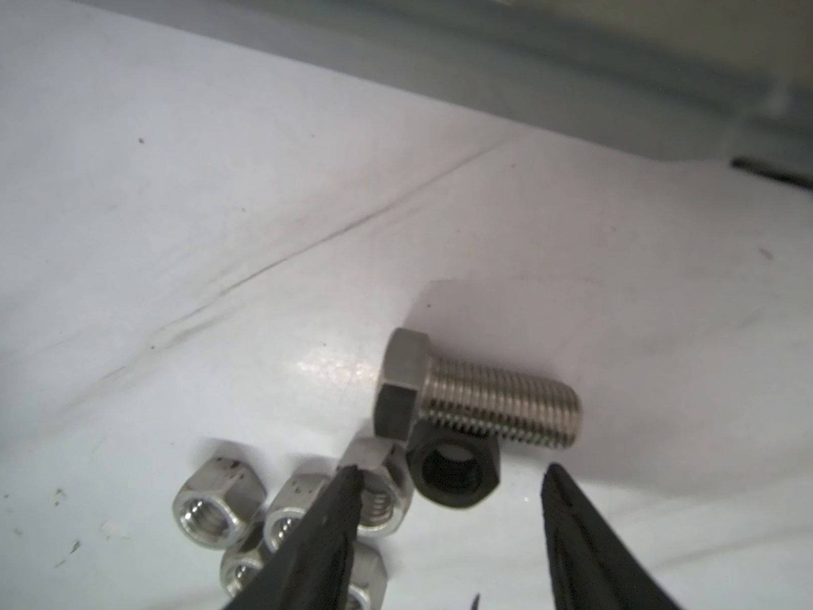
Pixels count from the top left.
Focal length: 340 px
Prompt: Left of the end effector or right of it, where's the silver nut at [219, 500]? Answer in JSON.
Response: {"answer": "left"}

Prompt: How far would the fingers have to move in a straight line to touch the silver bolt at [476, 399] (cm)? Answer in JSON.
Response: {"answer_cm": 3.4}

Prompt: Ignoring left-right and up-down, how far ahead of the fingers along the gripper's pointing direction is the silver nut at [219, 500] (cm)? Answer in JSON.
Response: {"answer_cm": 0.6}

